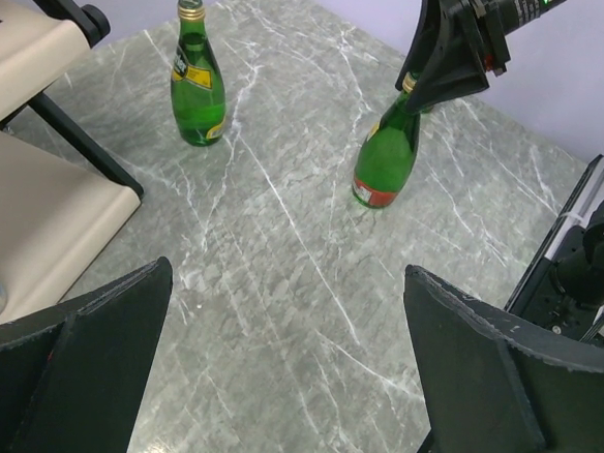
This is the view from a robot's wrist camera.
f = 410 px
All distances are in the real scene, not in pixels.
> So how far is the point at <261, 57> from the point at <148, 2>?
0.205 m
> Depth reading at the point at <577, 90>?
0.627 m
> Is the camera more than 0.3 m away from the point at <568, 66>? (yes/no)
yes
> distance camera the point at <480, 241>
0.531 m
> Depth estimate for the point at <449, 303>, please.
0.105 m
